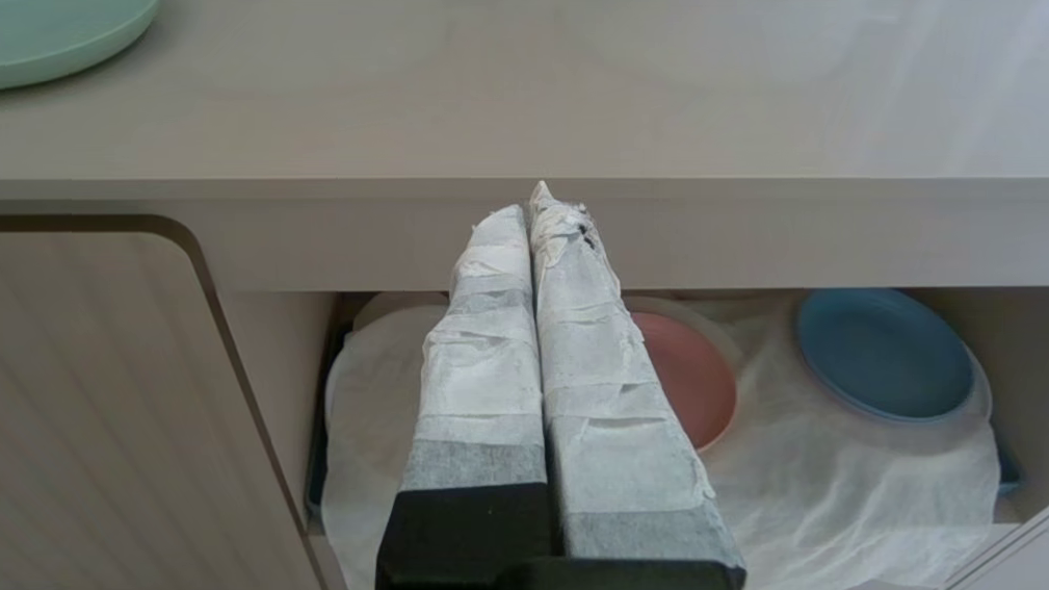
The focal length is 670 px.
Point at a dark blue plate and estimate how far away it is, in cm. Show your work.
Position in the image: (881, 354)
Edges: (804, 355), (967, 355)
Size in the image = 967 − 804 = 163 px
Physical size ≈ 19.4 cm
Depth = focal length × physical size / size in the image = 670 × 19.4 / 163 = 79.7 cm
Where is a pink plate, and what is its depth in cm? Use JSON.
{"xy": [689, 377], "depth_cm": 78.5}
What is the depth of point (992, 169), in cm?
38.5
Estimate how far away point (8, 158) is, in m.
0.370
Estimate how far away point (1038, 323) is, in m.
0.717
